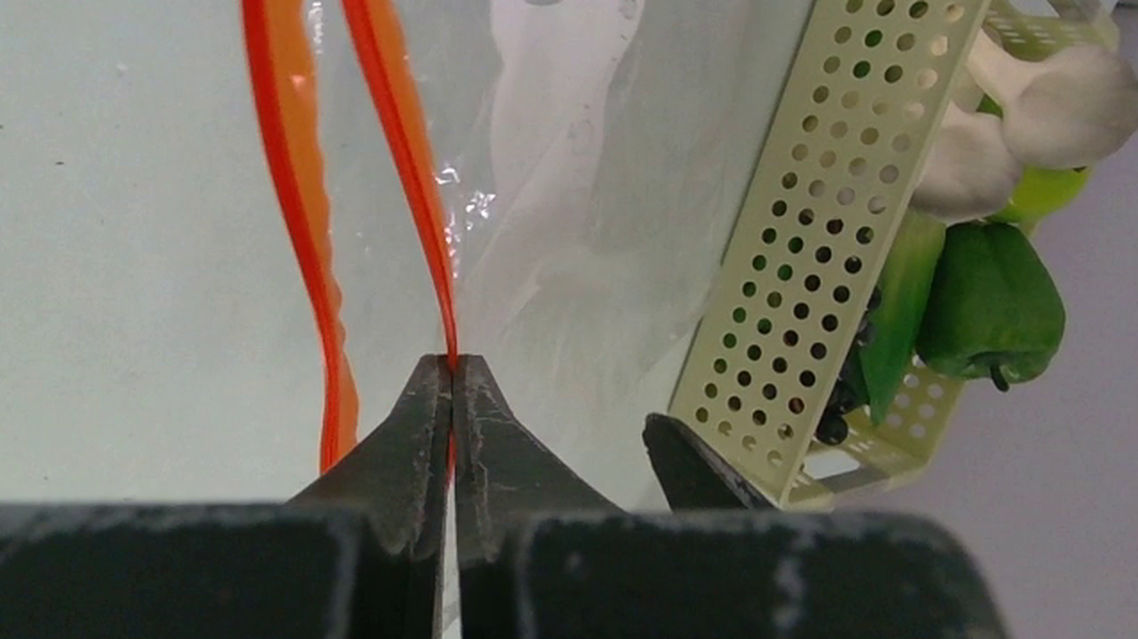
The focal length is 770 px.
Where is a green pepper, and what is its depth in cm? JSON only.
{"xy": [994, 315], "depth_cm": 42.5}
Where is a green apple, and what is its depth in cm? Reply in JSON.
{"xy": [1047, 190], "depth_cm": 42.8}
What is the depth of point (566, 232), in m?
0.338
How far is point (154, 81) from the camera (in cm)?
21.4
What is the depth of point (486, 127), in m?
0.291
